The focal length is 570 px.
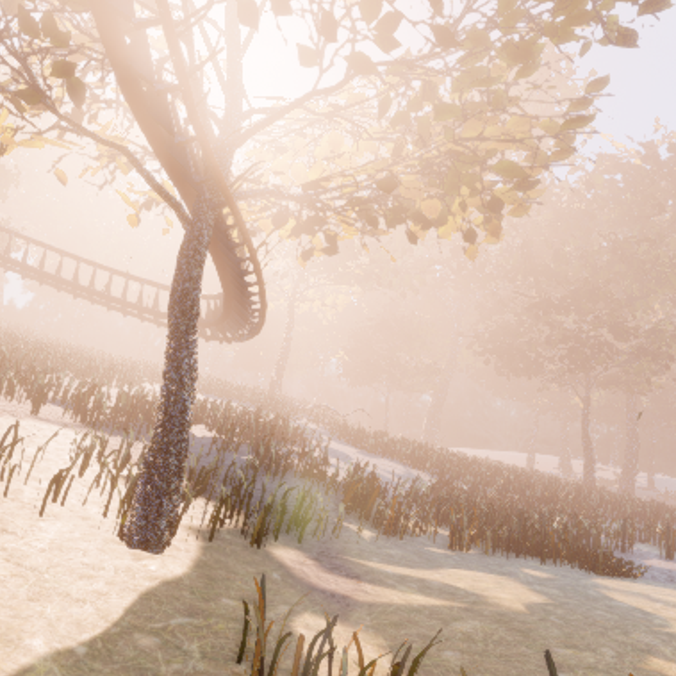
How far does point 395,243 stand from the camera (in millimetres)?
46347

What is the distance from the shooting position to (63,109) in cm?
6037

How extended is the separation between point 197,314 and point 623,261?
42.2 m

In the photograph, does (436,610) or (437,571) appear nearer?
(436,610)

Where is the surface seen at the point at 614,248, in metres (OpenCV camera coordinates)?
(20.78, -6.87, 44.98)

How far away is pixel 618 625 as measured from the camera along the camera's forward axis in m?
10.9

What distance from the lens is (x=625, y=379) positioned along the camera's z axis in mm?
52491

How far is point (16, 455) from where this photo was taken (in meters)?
12.1

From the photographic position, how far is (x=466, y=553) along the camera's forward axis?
16.4m

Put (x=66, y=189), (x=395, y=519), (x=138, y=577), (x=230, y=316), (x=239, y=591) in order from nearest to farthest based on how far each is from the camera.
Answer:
(x=138, y=577), (x=239, y=591), (x=395, y=519), (x=230, y=316), (x=66, y=189)

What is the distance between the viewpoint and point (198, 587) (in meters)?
8.54

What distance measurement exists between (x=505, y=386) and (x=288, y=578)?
70059mm

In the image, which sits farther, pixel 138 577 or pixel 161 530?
pixel 161 530

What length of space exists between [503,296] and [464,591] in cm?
5035

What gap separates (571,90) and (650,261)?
1911 centimetres

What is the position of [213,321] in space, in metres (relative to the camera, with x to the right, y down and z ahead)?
(-5.44, -0.72, 24.17)

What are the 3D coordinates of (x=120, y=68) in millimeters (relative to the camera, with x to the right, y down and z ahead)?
(-3456, -4266, 8609)

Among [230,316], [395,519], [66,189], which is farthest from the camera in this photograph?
[66,189]

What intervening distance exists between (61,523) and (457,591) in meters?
7.57

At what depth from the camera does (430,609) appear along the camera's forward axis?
10.1m

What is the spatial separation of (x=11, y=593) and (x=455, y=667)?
5.66m

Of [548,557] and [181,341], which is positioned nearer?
[181,341]

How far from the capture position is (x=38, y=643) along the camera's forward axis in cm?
588
